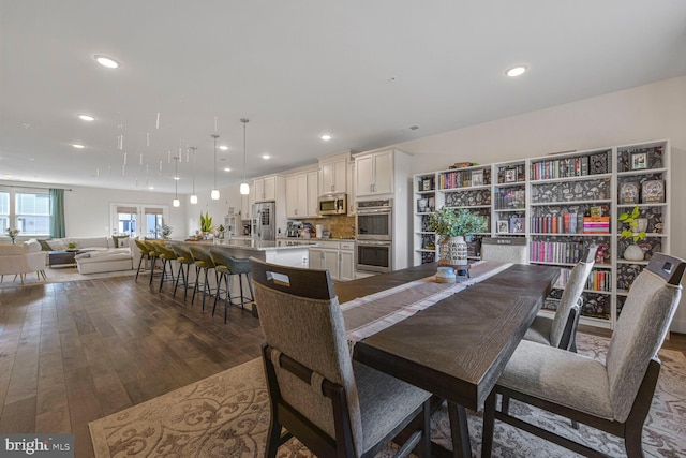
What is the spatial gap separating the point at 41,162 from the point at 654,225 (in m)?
10.7

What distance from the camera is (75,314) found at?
354 cm

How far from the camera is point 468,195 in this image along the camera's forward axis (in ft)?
13.1

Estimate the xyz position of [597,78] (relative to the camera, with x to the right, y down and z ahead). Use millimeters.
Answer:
(2596, -1530, 2785)

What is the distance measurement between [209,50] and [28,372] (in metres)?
2.94

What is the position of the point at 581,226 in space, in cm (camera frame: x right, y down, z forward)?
(275, -2, 315)

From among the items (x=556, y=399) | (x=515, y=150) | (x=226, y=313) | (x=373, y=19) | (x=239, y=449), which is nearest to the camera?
(x=556, y=399)

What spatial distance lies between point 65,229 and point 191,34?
10.9 metres

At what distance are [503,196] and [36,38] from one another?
4894 millimetres

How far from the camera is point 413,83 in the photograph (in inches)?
112

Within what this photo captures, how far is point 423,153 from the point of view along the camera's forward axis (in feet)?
15.1

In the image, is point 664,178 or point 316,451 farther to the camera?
point 664,178

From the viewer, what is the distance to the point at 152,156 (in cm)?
568

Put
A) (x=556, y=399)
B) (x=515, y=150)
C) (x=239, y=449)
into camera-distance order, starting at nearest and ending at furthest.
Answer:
(x=556, y=399) → (x=239, y=449) → (x=515, y=150)

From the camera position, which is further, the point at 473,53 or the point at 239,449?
the point at 473,53

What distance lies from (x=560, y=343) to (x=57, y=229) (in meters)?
13.0

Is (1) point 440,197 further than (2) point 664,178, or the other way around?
(1) point 440,197

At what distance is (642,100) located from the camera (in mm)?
2949

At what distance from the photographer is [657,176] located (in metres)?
2.87

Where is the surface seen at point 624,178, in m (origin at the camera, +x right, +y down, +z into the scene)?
(3.09, -0.55, 3.00)

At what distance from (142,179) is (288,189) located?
17.1ft

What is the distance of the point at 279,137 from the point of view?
15.0 ft

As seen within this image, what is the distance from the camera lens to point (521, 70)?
2609 mm
